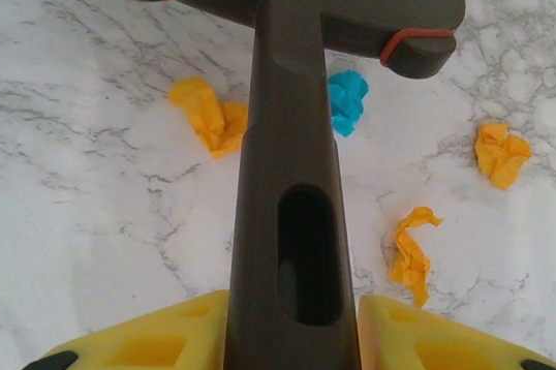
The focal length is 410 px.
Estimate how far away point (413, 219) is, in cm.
25.3
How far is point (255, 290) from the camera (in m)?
0.071
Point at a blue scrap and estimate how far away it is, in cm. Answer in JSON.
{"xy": [346, 86], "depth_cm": 23.9}
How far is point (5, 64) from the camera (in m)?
0.180
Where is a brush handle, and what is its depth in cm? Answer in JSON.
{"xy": [291, 352], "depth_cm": 6.6}
